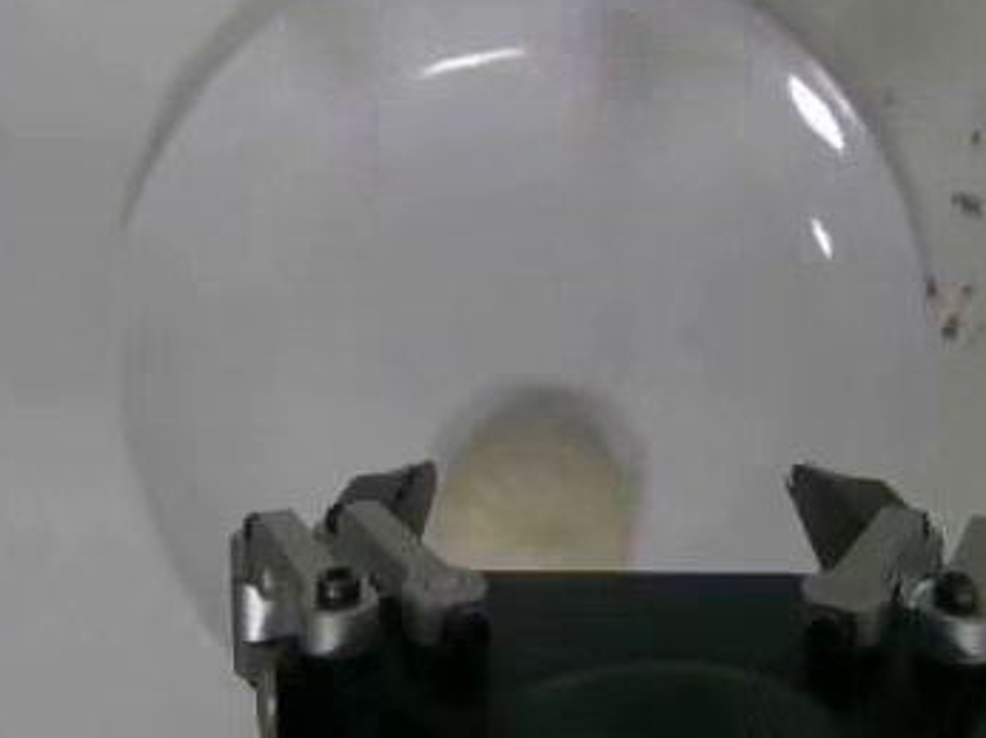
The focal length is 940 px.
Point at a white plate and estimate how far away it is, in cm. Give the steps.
Position in the image: (520, 172)
Edges: (132, 293), (910, 229)
Size in pixels = sqrt((910 - 132)^2 + (293 - 229)^2) = 781 px
True size: about 30.3 cm
Distance from the camera = focal length * true size / size in pixels = 940 * 30.3 / 781 = 36.5 cm
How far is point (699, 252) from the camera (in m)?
0.392
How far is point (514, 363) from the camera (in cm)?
38.1
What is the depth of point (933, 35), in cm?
41.4
